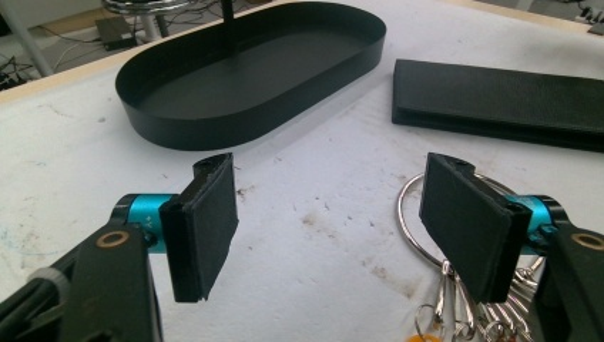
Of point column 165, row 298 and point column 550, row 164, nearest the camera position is point column 165, row 298.
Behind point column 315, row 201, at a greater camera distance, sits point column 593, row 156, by 33 mm.
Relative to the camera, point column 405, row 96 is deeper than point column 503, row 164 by 35 mm.
